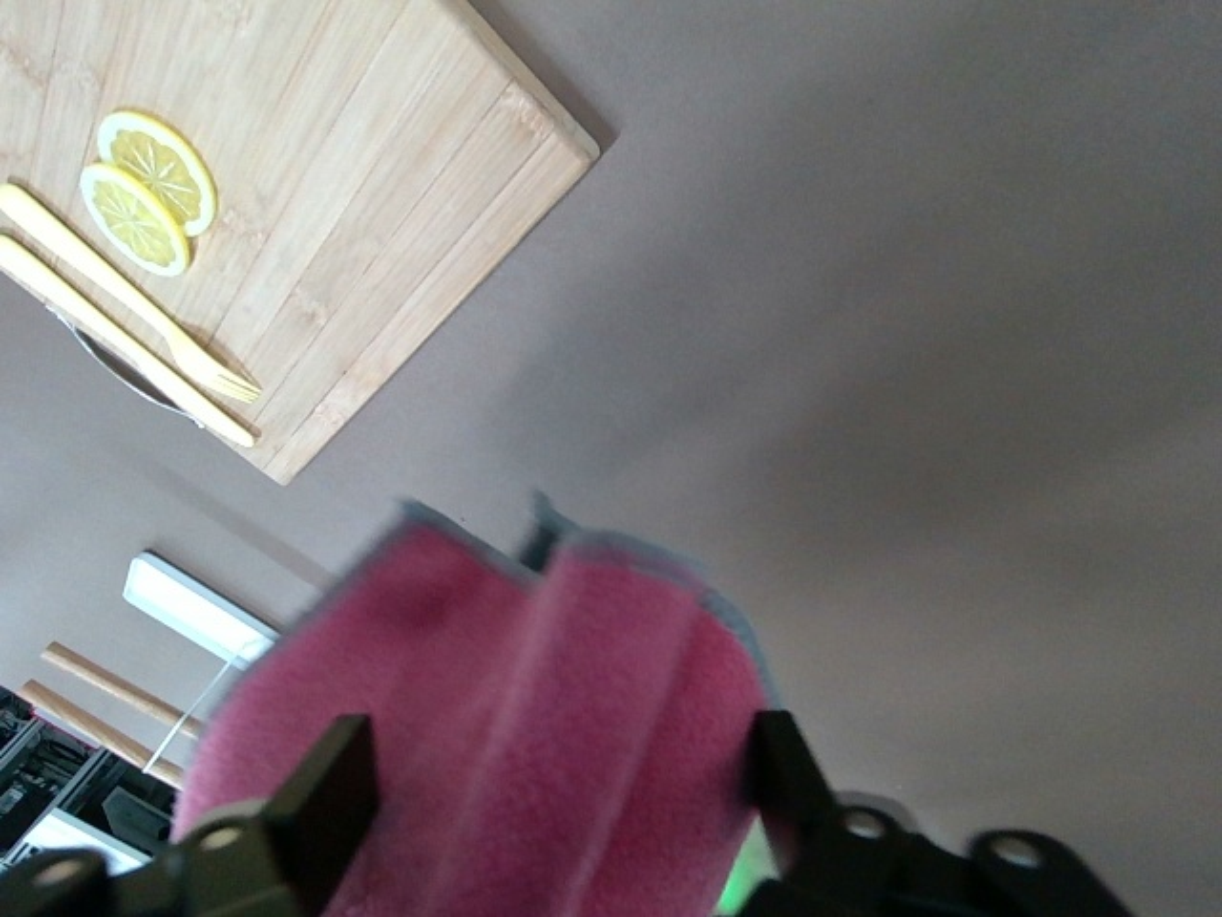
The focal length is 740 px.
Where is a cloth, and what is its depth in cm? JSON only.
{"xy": [562, 707], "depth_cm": 13.6}
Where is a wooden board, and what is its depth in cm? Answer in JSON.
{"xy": [384, 148], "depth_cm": 29.7}
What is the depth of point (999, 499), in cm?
33.8
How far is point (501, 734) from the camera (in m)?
0.138
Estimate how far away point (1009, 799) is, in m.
0.483
